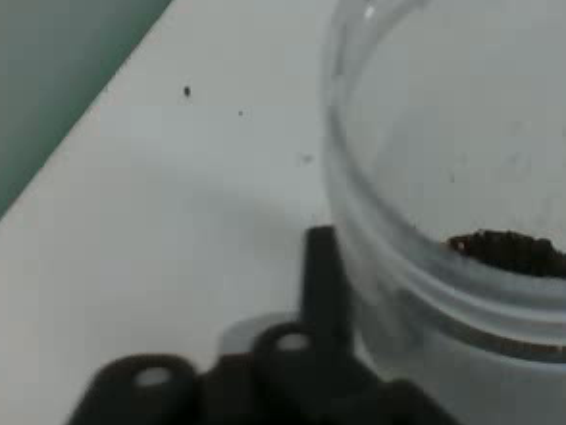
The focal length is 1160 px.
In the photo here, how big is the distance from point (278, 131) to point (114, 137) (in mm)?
49

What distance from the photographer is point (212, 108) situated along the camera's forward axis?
1.162 ft

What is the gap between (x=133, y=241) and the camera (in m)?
0.34

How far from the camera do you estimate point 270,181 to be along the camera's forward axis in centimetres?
34.1

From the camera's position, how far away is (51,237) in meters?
0.34

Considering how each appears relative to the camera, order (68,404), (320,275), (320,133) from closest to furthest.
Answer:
(320,275) → (68,404) → (320,133)

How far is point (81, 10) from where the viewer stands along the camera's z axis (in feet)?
1.89

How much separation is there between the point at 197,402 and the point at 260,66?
0.755 ft

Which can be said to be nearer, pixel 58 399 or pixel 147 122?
pixel 58 399

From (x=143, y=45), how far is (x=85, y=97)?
0.808 feet

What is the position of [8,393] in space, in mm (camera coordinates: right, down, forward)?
(-73, 48, 321)

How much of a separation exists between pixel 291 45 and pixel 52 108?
0.840ft

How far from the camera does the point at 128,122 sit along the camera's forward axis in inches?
13.96

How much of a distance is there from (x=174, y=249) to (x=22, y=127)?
0.866ft

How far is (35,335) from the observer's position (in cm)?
32.7

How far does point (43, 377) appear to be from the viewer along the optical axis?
32.2 centimetres

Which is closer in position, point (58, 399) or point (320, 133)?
point (58, 399)

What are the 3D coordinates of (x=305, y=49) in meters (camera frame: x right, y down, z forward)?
(0.007, -0.051, 0.361)

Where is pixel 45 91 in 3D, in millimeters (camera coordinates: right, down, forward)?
(-117, -60, 578)

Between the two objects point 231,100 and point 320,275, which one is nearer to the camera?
point 320,275

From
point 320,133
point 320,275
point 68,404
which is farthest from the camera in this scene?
point 320,133

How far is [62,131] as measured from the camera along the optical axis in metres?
0.60

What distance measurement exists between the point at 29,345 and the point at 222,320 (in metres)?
0.05
